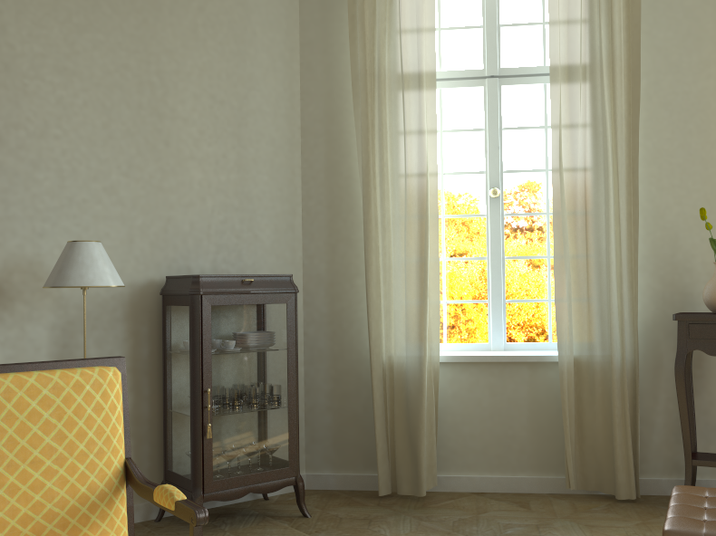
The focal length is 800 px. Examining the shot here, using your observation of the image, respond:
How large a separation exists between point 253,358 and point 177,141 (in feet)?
4.53

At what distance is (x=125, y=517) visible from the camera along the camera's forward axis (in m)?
2.60

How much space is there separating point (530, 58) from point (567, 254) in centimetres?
144

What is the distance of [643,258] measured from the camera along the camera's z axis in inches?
193

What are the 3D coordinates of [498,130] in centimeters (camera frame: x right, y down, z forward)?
(94, -92, 534)

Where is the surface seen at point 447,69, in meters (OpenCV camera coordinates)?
(0.61, -1.35, 5.44)

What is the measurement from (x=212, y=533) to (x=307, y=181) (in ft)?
7.35

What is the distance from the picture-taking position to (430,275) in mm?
4945

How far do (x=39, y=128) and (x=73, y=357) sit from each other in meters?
1.24

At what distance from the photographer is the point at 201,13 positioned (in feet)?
16.1

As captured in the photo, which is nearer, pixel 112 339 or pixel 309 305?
pixel 112 339

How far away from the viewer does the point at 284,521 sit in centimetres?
452

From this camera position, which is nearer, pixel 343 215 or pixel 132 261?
pixel 132 261

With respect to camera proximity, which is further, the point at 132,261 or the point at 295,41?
the point at 295,41

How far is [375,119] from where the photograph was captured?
505 centimetres

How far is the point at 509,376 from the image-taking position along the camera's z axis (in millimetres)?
5021

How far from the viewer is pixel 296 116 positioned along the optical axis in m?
5.26

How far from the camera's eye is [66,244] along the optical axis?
3.98 meters

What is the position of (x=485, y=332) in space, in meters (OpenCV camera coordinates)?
(0.86, 0.43, 5.36)

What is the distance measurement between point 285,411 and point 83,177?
170cm

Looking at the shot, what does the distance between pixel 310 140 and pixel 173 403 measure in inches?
74.8
